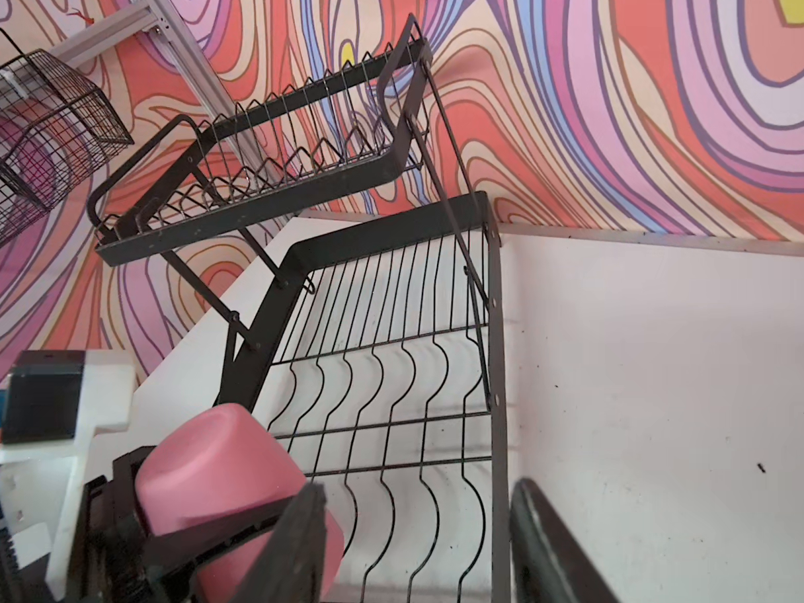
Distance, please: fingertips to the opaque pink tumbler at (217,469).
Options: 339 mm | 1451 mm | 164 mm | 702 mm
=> 164 mm
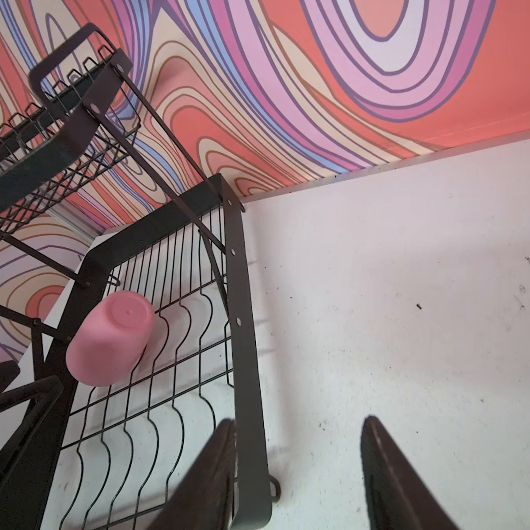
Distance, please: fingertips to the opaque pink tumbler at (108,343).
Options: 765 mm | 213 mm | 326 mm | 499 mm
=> 326 mm
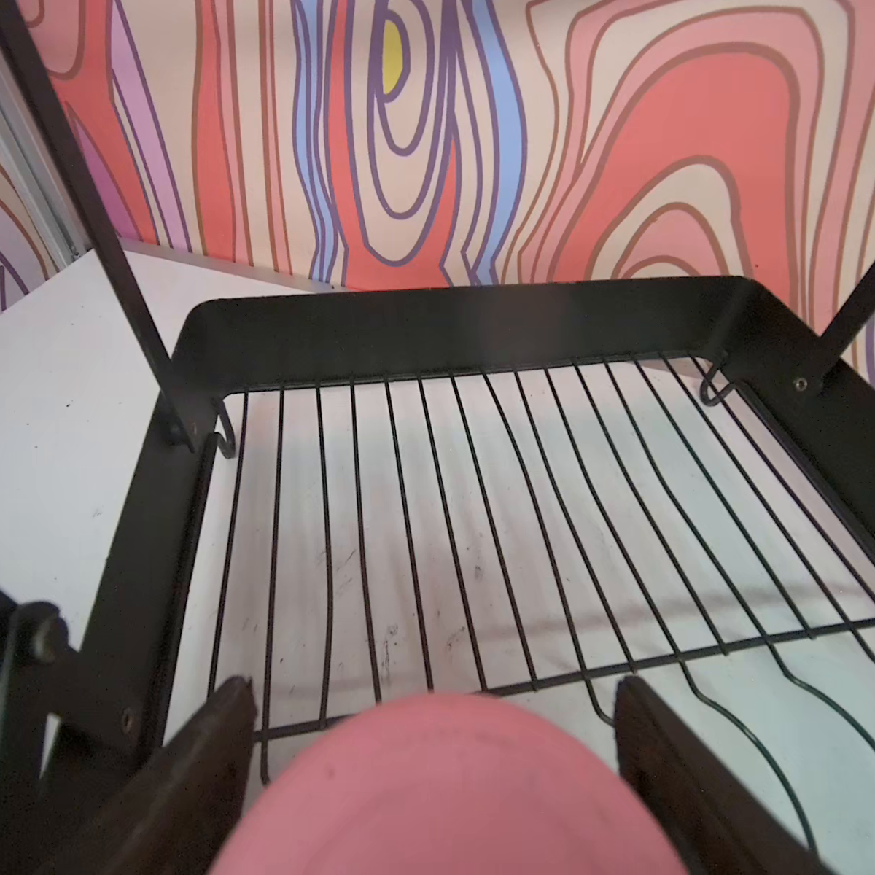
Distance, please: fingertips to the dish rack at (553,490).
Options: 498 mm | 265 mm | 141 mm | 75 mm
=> 141 mm
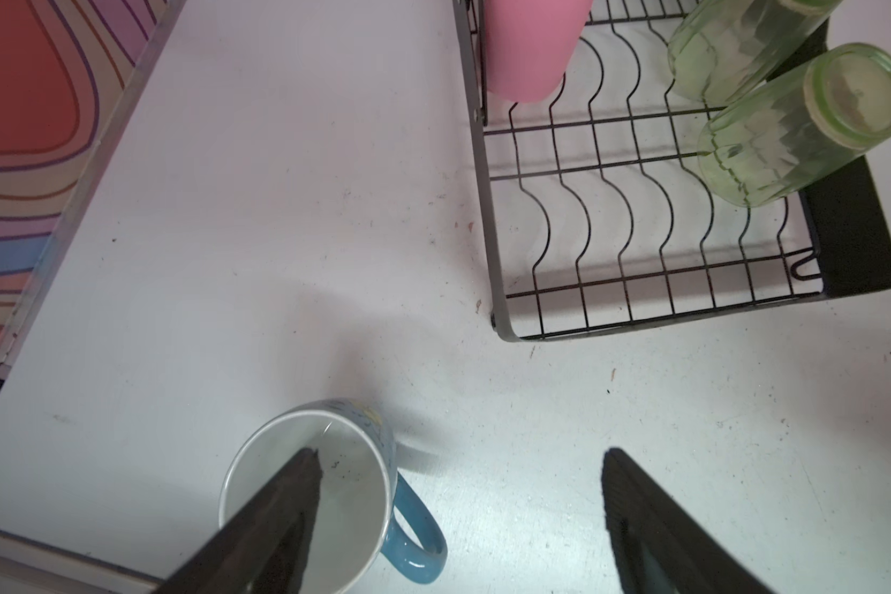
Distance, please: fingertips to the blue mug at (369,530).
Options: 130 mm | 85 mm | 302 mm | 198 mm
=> 130 mm
